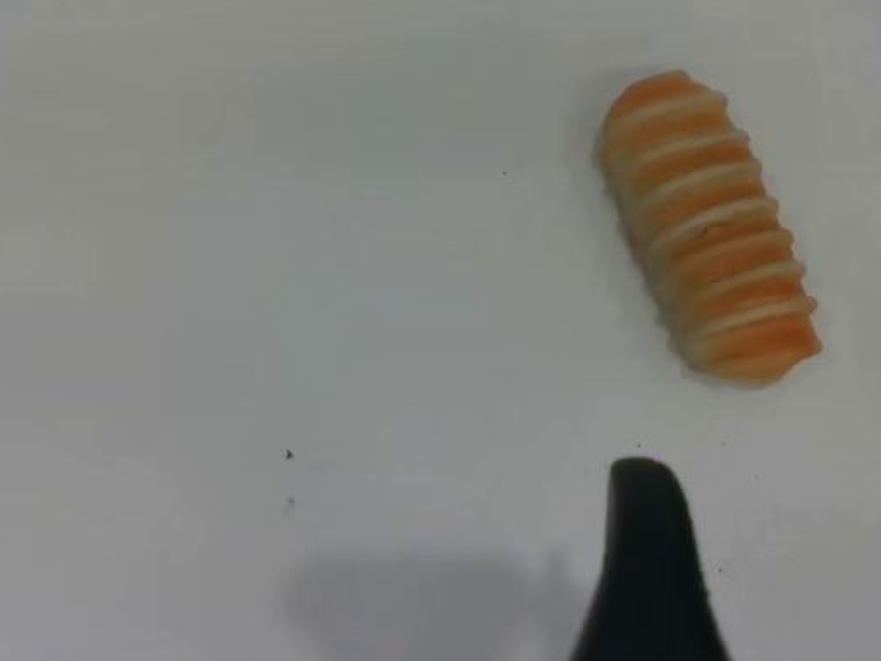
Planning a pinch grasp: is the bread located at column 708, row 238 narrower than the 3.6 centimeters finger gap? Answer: no
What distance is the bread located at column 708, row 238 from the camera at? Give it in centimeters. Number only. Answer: 44.5
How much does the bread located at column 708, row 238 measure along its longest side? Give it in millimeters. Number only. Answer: 145
